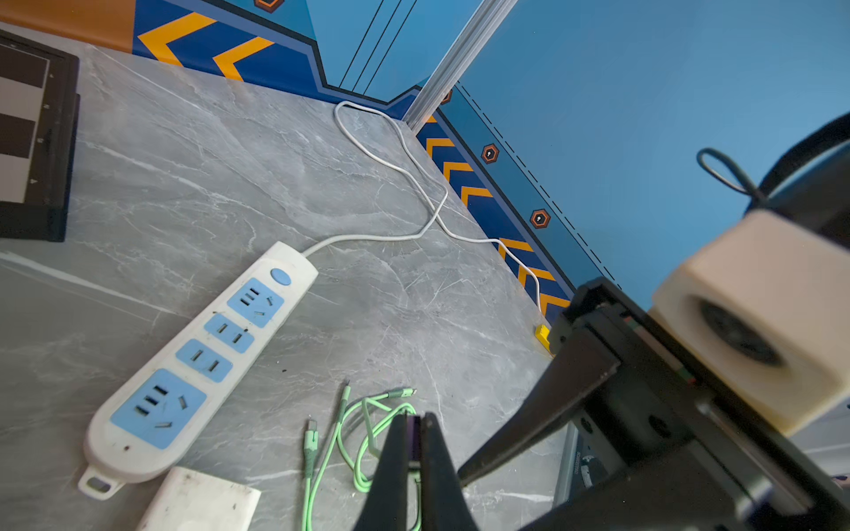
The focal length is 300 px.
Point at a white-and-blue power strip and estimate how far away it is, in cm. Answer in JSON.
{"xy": [198, 363], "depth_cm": 20.4}
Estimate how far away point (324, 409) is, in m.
0.270
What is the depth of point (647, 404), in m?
0.115
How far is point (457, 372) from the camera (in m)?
0.410
